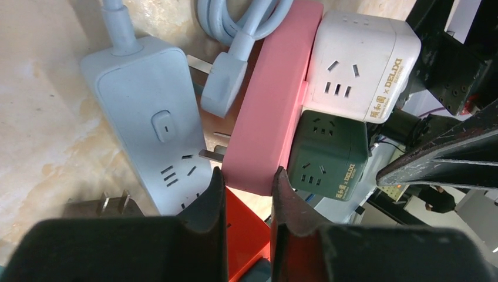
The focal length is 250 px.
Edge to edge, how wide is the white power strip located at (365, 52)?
0.059 meters.
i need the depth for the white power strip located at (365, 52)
0.150 meters.
